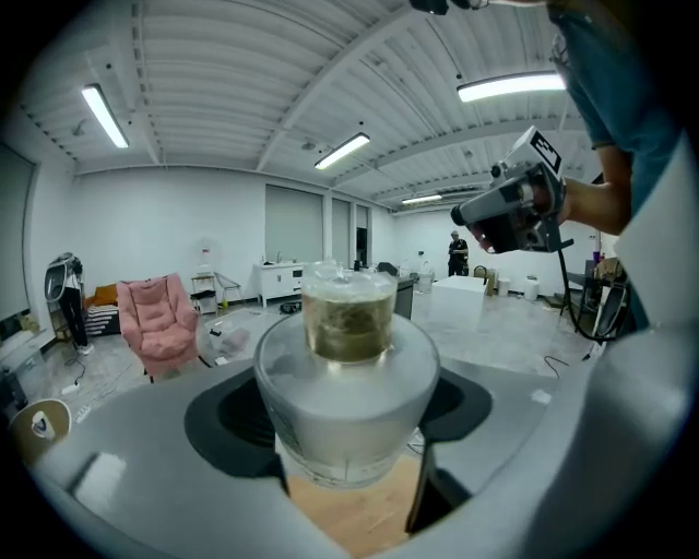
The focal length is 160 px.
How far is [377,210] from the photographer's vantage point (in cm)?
550.8

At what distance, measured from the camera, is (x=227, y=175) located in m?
2.526

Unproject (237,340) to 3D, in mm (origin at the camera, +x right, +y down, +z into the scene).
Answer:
(-1199, 686, 1538)

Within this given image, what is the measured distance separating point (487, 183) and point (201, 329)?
6770 millimetres

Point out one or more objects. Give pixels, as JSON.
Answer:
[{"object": "clear container", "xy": [346, 382]}]

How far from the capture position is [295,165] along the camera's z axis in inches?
120.93

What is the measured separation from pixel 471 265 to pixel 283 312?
18.158ft

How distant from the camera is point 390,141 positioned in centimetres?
229.5

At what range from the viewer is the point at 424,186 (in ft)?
12.887

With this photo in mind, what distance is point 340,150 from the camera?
2.113 meters

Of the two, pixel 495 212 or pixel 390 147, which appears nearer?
pixel 495 212

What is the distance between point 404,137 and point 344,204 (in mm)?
2897

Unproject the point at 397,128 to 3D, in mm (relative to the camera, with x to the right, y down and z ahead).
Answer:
(751, -2270, 1931)

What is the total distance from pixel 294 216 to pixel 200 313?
9.591 feet

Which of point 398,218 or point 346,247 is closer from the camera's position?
point 346,247

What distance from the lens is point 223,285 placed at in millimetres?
2552

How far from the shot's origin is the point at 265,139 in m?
2.051

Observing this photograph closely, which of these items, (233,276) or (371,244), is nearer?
(233,276)
